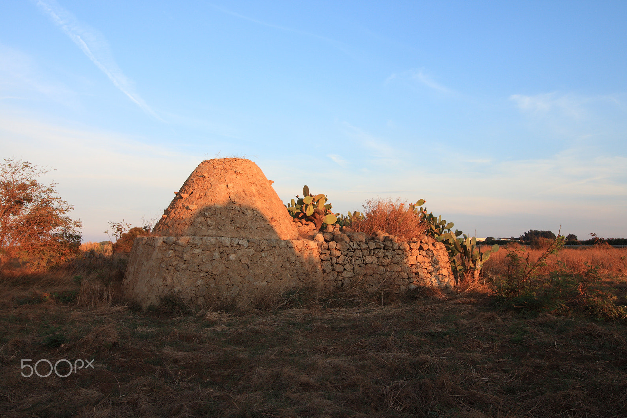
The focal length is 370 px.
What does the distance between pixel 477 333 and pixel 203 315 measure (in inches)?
177

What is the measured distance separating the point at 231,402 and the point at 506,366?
10.3ft

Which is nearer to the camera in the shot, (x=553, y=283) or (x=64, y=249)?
(x=553, y=283)

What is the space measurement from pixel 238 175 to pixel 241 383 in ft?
16.7

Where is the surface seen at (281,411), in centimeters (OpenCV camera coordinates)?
(-29, 180, 329)

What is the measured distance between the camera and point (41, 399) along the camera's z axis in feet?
11.3

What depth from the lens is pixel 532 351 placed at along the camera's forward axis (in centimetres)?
486

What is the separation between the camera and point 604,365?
4.36 m

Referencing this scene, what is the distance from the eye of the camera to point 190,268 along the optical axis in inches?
271

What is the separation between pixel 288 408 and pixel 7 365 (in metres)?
3.45

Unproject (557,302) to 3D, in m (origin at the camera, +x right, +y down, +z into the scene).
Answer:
(4.44, 1.71, 6.74)

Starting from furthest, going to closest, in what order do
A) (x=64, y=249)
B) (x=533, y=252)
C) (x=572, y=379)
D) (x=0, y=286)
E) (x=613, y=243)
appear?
(x=613, y=243) > (x=533, y=252) > (x=64, y=249) > (x=0, y=286) > (x=572, y=379)

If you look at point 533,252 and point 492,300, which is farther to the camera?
point 533,252

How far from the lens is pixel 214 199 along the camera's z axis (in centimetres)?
764

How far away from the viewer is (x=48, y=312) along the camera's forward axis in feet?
21.9

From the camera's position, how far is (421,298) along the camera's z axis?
323 inches

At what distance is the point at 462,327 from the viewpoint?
599cm

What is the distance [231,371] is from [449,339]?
3.13 metres

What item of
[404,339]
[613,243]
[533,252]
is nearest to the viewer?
[404,339]

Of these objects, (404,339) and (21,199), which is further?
(21,199)

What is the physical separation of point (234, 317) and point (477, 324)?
412 centimetres

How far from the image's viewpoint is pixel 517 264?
7.60m

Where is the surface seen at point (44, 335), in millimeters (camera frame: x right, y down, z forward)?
(-3819, 1802, 5257)
